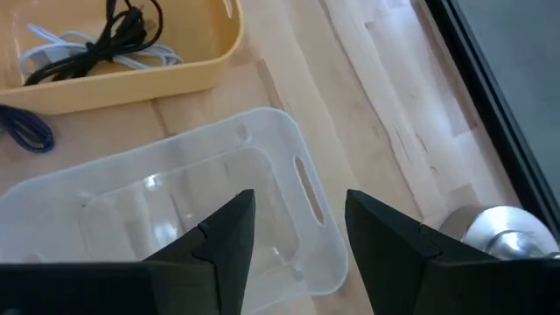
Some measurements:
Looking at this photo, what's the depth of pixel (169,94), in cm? Roughly 26 cm
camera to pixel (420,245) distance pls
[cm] Roughly 7 cm
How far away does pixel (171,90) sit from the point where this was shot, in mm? Roughly 255 mm
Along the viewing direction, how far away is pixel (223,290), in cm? Roughly 6 cm
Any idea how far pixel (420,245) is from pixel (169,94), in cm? Roughly 25 cm
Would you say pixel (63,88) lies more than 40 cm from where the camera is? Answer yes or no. No
